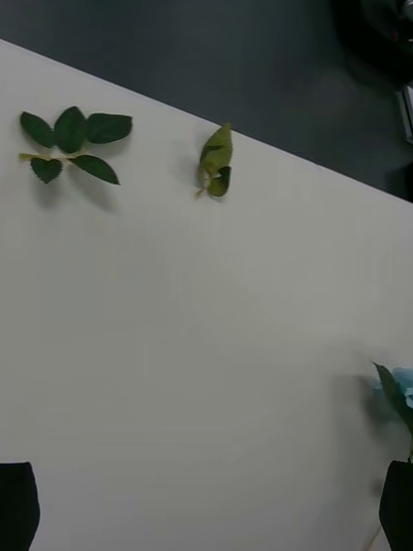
Please estimate how far the point at (x=234, y=19) lies from the point at (x=218, y=532).
1: 2.16m
2: 7.18m
3: 3.94m
Answer: 1
Quick one: the point at (x=191, y=106) nearer the lens than the point at (x=338, y=64)?
1: Yes
2: No
Answer: 1
What's the depth to the point at (x=251, y=527)?
1: 0.38m
2: 0.13m
3: 0.22m
4: 0.08m
Answer: 1
In three-dimensional space, how far apart are the point at (x=338, y=64) and the point at (x=205, y=225)?
1: 1.09m
2: 2.37m
3: 5.16m
Answer: 2
The point at (x=218, y=532) is how far from the camera?
1: 0.23m
2: 0.37m
Answer: 2
What's nearer the camera in this picture, the point at (x=205, y=225) or the point at (x=388, y=162)?
1: the point at (x=388, y=162)
2: the point at (x=205, y=225)
Answer: 2
